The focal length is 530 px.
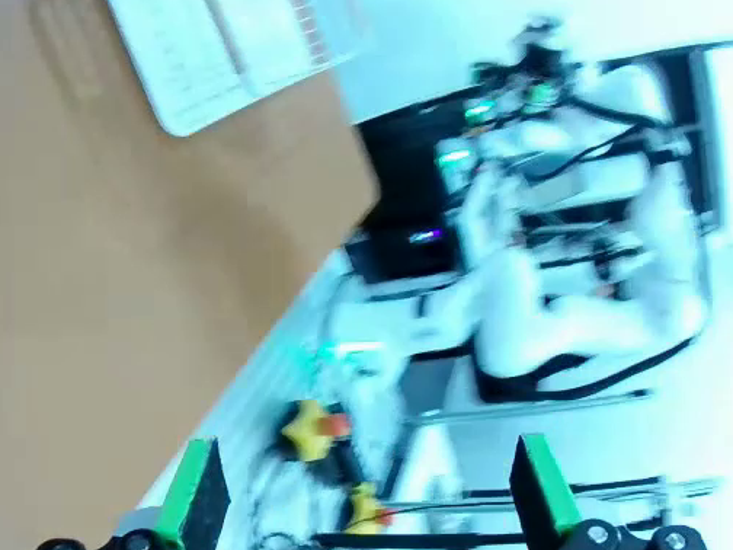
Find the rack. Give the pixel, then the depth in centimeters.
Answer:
(210, 34), 66.0 centimeters

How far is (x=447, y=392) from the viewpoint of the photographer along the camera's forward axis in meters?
2.929

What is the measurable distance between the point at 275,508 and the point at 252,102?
24.46 inches

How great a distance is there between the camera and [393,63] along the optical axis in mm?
1614

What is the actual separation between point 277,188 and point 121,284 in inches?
13.11

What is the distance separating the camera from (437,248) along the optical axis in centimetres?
231.1

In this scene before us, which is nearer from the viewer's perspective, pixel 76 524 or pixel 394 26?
pixel 76 524

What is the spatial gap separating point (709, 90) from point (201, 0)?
11.984ft

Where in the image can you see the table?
(58,280)

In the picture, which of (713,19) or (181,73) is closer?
(181,73)

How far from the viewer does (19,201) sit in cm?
39.0

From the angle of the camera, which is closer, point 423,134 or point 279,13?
point 279,13

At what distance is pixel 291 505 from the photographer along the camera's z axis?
802 mm

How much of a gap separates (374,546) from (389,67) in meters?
1.410

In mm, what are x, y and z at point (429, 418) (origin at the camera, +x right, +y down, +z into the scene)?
(160, 360, 1290)

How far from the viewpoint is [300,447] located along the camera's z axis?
2.650 ft

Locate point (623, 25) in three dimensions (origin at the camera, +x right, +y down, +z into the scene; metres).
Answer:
(0.760, -0.751, 1.325)

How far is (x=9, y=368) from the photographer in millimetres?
358

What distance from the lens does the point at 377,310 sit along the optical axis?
100.7 cm
